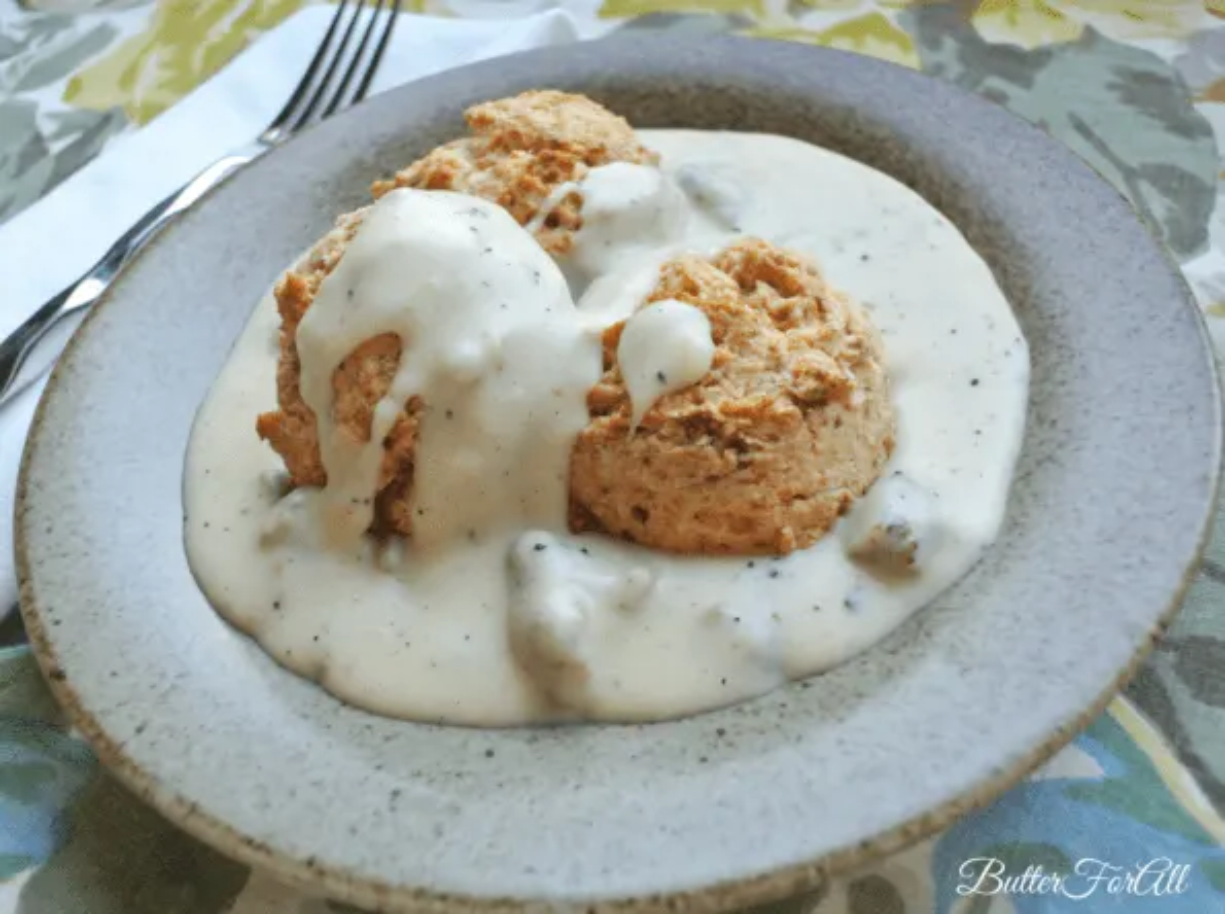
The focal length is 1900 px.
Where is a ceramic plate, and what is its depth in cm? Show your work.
Pixel: (628, 777)
Endpoints: (36, 645), (1213, 431)
Size in the image = sqrt((1213 - 36)^2 + (645 - 431)^2) = 1196 px
Real size ≈ 26.5 cm
Depth = focal length * real size / size in the image = 1900 * 26.5 / 1196 = 42.1 cm
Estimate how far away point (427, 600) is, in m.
0.439
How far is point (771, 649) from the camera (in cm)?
41.9
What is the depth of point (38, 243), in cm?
57.3
